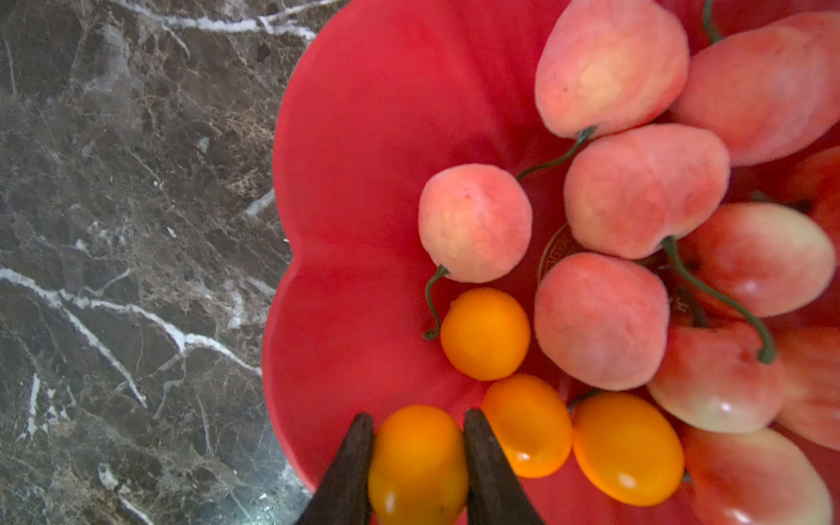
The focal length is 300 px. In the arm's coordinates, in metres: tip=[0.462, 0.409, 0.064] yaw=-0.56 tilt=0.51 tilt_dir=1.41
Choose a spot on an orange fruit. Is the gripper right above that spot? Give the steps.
Orange fruit: pixel (418, 464)
Going straight down, the gripper lands at: (420, 429)
Offset right in the picture ≈ 0.003 m
Offset up in the picture ≈ -0.001 m
Picture right, in the arm's axes = (cos(yaw), sin(yaw)) = (cos(-0.56), sin(-0.56)) = (0.847, -0.531)
Picture up, in the arm's axes = (-sin(yaw), cos(yaw)) = (0.531, 0.847)
Move = offset right · picture right + offset up · picture up = 0.003 · (0.847, -0.531) + (-0.001) · (0.531, 0.847) = (0.002, -0.002) m
Target = tip + move = (0.462, 0.409) + (0.002, -0.002) = (0.464, 0.407) m
Length of the move = √(0.002² + (-0.002)²) = 0.003 m
Lined up (within 0.02 m)? 0.003 < 0.02, so yes
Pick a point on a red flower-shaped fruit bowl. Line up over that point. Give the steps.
Red flower-shaped fruit bowl: pixel (362, 136)
Going straight down, the gripper lands at: (420, 429)
Offset right in the picture ≈ -0.022 m
Offset up in the picture ≈ 0.091 m
Picture right, in the arm's axes = (cos(yaw), sin(yaw)) = (cos(-0.56), sin(-0.56)) = (0.847, -0.531)
Picture up, in the arm's axes = (-sin(yaw), cos(yaw)) = (0.531, 0.847)
Move = offset right · picture right + offset up · picture up = -0.022 · (0.847, -0.531) + 0.091 · (0.531, 0.847) = (0.030, 0.089) m
Target = tip + move = (0.462, 0.409) + (0.030, 0.089) = (0.492, 0.498) m
Length of the move = √(0.030² + 0.089²) = 0.094 m
Lined up already (within 0.02 m)? 0.094 ≥ 0.02, so no
